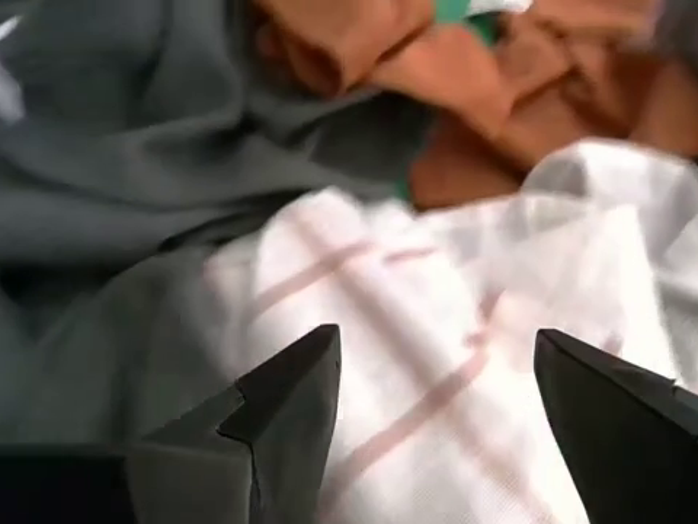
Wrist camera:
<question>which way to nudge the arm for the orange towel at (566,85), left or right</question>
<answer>Compared with the jaws, the orange towel at (566,85) is off to the right.</answer>
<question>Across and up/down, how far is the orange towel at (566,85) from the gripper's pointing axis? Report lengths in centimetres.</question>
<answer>The alignment correction needed for the orange towel at (566,85) in gripper coordinates is 11.5 cm right and 5.7 cm up.</answer>
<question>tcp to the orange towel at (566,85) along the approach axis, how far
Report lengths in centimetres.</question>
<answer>The approach depth from the fingertips to the orange towel at (566,85) is about 27.9 cm.</answer>
